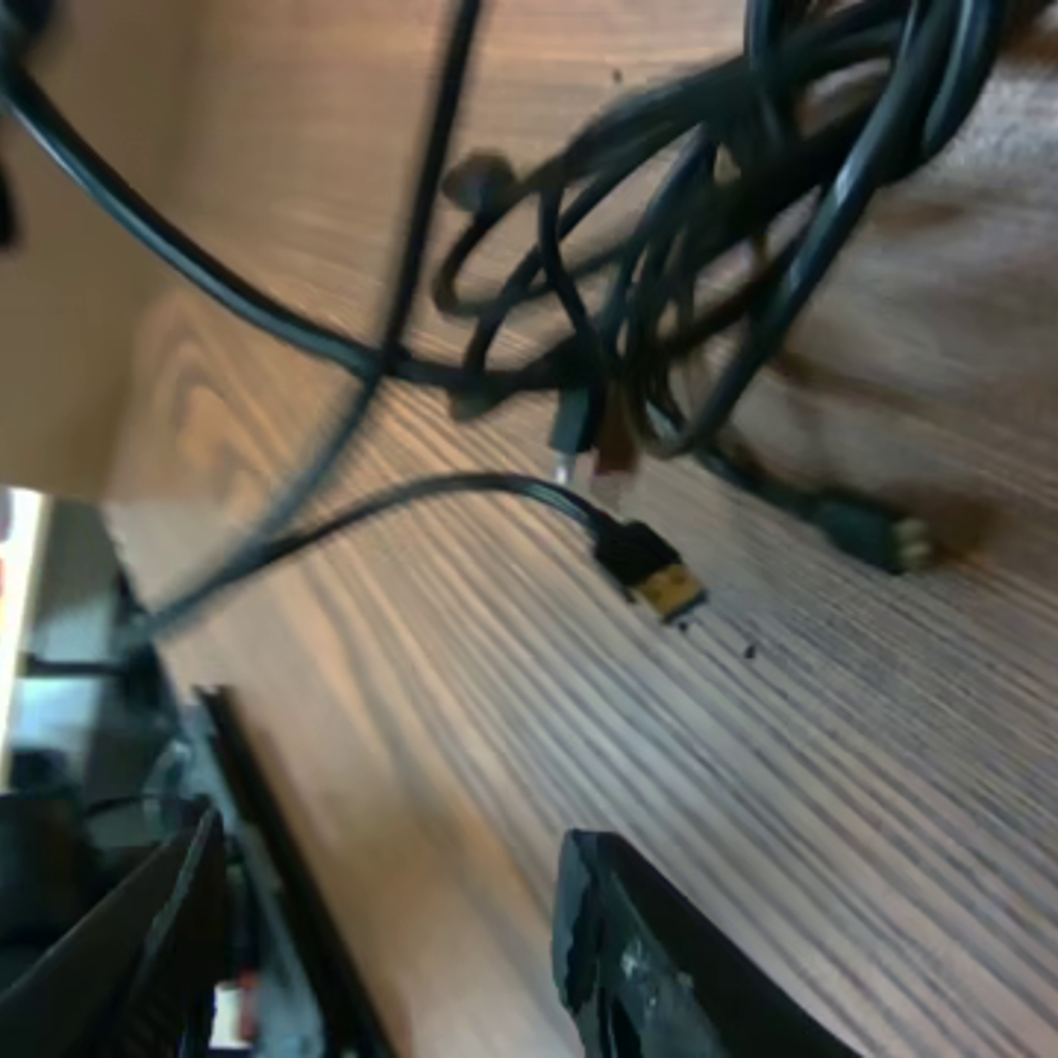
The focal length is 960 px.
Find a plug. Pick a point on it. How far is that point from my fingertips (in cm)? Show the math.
Where the fingertips would meet: at (399, 876), depth ≈ 9.5 cm
Plug: at (871, 530), depth ≈ 20.4 cm
Forward = object depth − fingertip depth = 20.4 − 9.5 = 10.9 cm
Right of the fingertips ≈ 10.1 cm
Down from the fingertips ≈ -3.4 cm
Distance = √(forward² + right² + down²) = √(10.9² + 10.1² + (-3.4)²) = 15.2 cm
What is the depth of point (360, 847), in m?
0.41
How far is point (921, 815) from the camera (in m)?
0.20
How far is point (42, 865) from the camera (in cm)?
39.0
